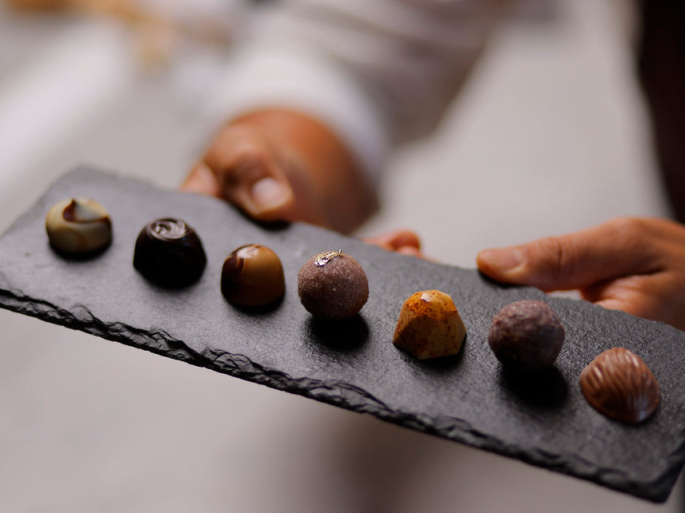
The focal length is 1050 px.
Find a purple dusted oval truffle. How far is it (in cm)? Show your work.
Location: (526, 336)
Endpoints: (491, 348), (561, 324)
Apparent size = √((561 − 491)² + (348 − 324)²) = 74 px
Real size ≈ 2.5 cm
Depth = focal length × real size / apparent size = 1050 × 2.5 / 74 = 35.5 cm
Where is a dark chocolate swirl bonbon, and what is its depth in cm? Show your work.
Location: (170, 252)
Endpoints: (139, 232), (201, 276)
Apparent size = √((201 − 139)² + (276 − 232)²) = 76 px
Real size ≈ 2.9 cm
Depth = focal length × real size / apparent size = 1050 × 2.9 / 76 = 40.1 cm
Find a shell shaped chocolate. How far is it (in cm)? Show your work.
Location: (620, 386)
Endpoints: (588, 364), (654, 409)
Apparent size = √((654 − 588)² + (409 − 364)²) = 80 px
Real size ≈ 2.7 cm
Depth = focal length × real size / apparent size = 1050 × 2.7 / 80 = 35.4 cm
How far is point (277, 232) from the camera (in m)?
0.428
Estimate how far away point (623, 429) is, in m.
0.355
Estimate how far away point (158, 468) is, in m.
0.484
